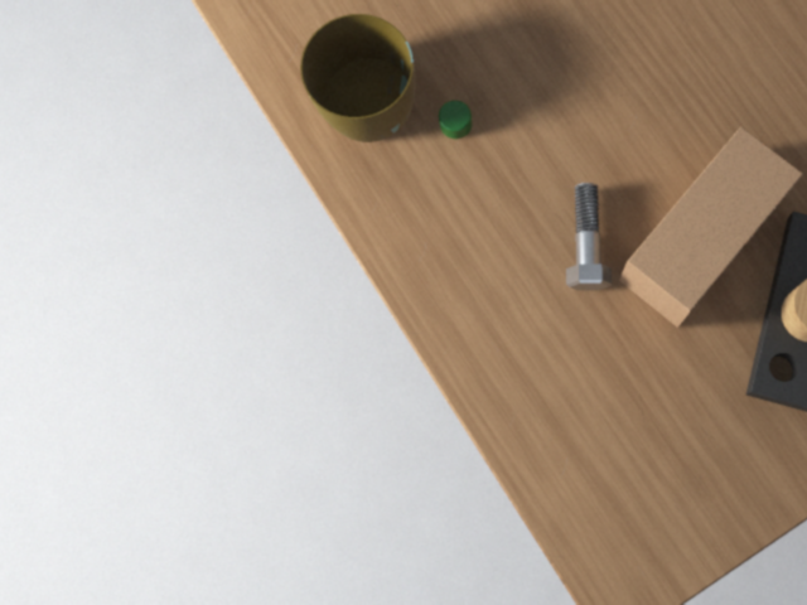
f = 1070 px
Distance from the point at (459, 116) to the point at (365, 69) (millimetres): 95 mm
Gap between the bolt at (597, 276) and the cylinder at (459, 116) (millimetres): 101 mm
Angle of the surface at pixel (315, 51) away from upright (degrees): 2 deg
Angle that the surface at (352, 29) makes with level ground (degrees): 87 deg
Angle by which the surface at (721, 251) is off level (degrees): 0 deg
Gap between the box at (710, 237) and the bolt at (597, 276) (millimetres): 7 mm
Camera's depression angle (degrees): 77 deg
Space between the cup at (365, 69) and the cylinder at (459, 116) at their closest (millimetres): 22 mm
